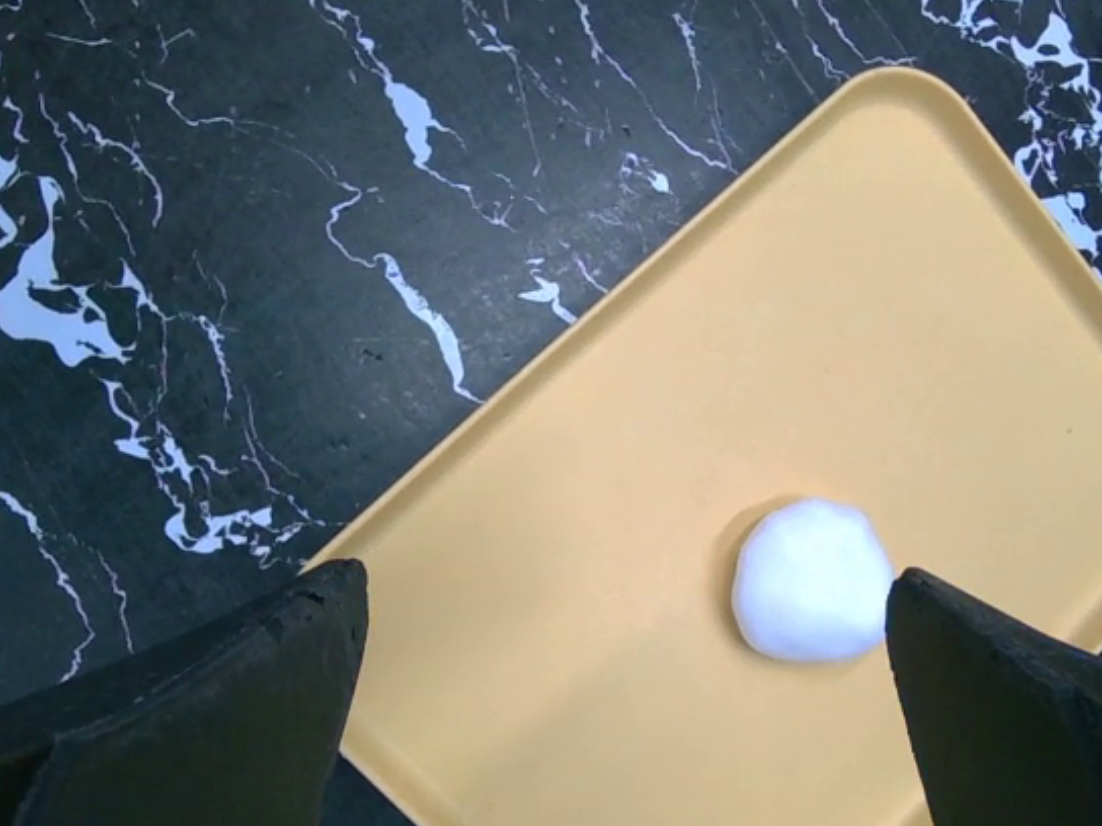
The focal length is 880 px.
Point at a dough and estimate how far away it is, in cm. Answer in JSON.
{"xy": [811, 582], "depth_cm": 28.9}
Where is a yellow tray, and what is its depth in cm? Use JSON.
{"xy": [807, 306], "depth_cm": 31.3}
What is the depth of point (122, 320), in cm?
26.5
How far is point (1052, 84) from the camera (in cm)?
33.9
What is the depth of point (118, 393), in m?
0.265
